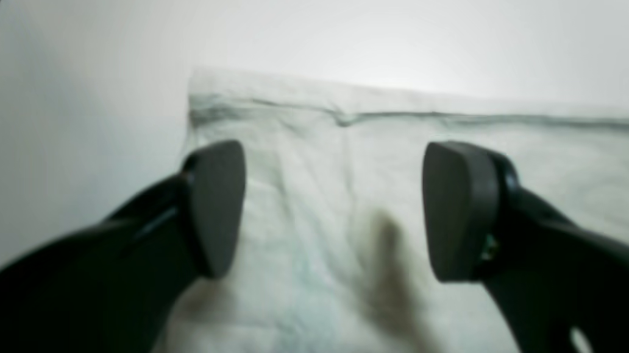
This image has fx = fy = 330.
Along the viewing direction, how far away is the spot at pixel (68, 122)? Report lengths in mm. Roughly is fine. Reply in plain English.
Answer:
Somewhere near 184 millimeters.
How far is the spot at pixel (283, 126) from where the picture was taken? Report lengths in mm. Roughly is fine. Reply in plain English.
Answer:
170 millimeters.
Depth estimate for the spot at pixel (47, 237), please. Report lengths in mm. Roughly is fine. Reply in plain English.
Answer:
It's 168 millimeters away.
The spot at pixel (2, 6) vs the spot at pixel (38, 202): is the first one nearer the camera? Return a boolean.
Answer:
false
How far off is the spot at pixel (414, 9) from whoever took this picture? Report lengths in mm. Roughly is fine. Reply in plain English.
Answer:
Looks like 181 millimeters.
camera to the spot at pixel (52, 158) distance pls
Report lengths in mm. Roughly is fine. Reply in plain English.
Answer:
Close to 179 millimeters.
